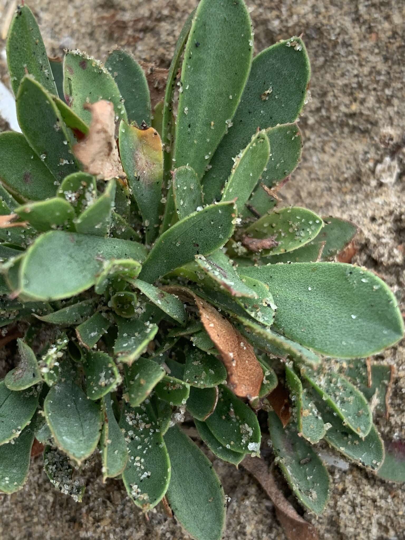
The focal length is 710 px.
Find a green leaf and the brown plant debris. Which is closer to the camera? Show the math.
Green leaf: at (261, 109), depth ≈ 14.1 cm
Brown plant debris: at (227, 346), depth ≈ 12.0 cm
Depths: 12.0 < 14.1
Closer: brown plant debris
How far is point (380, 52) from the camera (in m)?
0.17
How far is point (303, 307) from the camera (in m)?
0.13
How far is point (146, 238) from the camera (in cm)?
14.0
